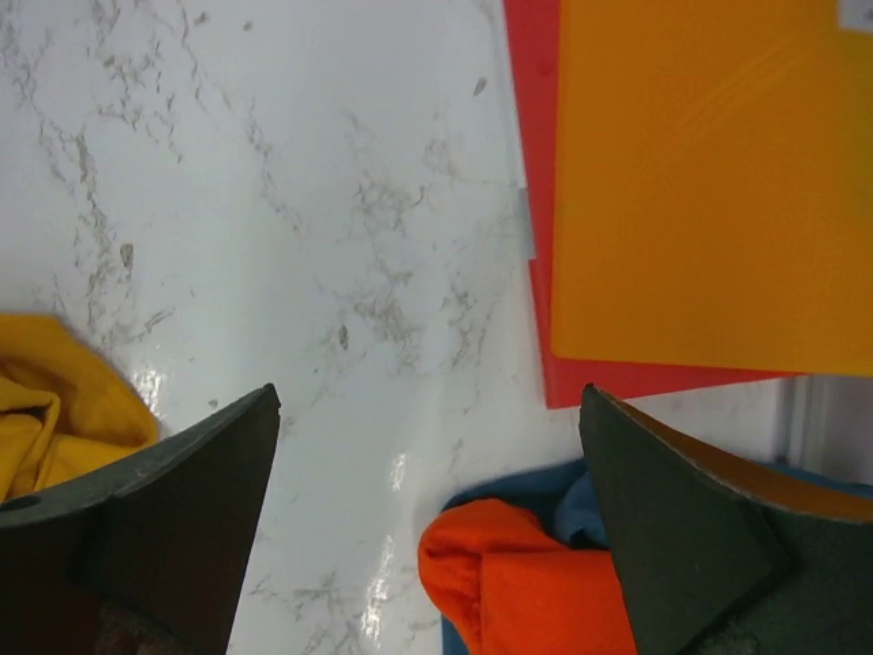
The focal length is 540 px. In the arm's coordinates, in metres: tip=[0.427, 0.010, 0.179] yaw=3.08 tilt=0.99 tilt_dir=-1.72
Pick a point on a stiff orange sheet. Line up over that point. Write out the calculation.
Stiff orange sheet: pixel (714, 219)
Spot straight below the gripper: (393, 398)
Gap right in the image ≈ 0.192 m
Gap up in the image ≈ 0.105 m
Image right, in the arm's axes = (cos(yaw), sin(yaw)) = (cos(3.08), sin(3.08)) = (-0.998, 0.062)
Image up, in the arm's axes = (-sin(yaw), cos(yaw)) = (-0.062, -0.998)
Move = gap right × image right + gap up × image up = 0.192 × (-0.998, 0.062) + 0.105 × (-0.062, -0.998) = (-0.198, -0.093) m
Target = tip + move = (0.427, 0.010) + (-0.198, -0.093) = (0.229, -0.083) m
Distance to move = √((-0.198)² + (-0.093)²) = 0.219 m
Lined up before moving (within 0.02 m)? 0.219 ≥ 0.02, so no
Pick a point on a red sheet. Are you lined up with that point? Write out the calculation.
Red sheet: pixel (532, 19)
Spot straight below the gripper: (393, 398)
Gap right in the image ≈ 0.082 m
Gap up in the image ≈ 0.224 m
Image right, in the arm's axes = (cos(yaw), sin(yaw)) = (cos(3.08), sin(3.08)) = (-0.998, 0.062)
Image up, in the arm's axes = (-sin(yaw), cos(yaw)) = (-0.062, -0.998)
Move = gap right × image right + gap up × image up = 0.082 × (-0.998, 0.062) + 0.224 × (-0.062, -0.998) = (-0.096, -0.218) m
Target = tip + move = (0.427, 0.010) + (-0.096, -0.218) = (0.331, -0.208) m
Distance to move = √((-0.096)² + (-0.218)²) = 0.238 m
Lined up (within 0.02 m)? 0.238 ≥ 0.02, so no
